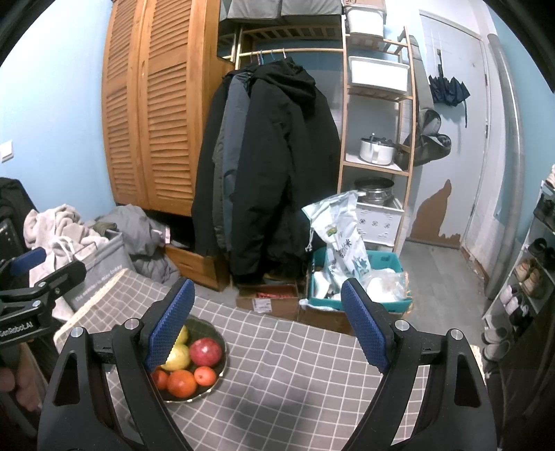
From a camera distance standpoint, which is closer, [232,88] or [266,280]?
[232,88]

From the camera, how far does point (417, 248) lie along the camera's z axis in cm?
142.7

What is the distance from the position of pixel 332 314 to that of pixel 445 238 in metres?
1.562

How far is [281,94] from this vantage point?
1.982ft

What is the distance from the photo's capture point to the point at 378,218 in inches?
30.14

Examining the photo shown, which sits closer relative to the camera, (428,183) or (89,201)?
(89,201)

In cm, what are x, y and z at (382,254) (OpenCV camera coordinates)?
(45.9, 12.1, 77.6)

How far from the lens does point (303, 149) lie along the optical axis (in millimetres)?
654

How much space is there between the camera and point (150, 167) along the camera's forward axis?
0.869 meters

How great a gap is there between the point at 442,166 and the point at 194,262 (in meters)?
1.827

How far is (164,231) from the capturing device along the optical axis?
1069 millimetres

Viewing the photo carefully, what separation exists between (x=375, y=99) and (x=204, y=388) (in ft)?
4.119

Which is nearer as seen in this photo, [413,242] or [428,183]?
[428,183]

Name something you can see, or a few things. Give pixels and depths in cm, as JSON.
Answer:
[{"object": "bowl", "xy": [219, 342], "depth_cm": 41.7}]

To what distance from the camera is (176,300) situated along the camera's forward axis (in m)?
0.088

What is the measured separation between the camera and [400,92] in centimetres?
57.0

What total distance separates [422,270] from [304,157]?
4.024ft

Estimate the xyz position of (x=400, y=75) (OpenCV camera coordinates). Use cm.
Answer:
(46.4, -52.5, 50.5)
